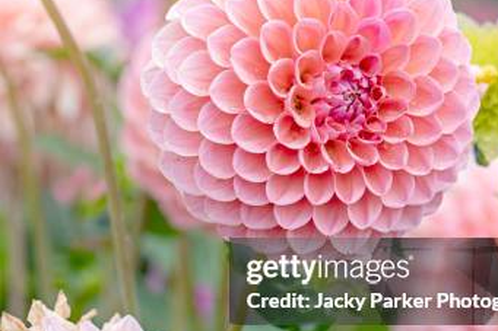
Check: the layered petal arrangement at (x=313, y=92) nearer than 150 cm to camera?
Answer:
yes
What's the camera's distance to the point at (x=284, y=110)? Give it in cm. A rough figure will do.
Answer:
68 cm
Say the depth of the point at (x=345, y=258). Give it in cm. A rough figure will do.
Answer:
69 cm
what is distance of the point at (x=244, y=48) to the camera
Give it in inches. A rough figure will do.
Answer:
26 in
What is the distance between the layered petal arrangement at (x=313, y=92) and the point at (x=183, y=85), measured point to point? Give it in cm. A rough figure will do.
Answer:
4 cm
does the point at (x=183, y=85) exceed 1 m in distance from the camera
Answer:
no
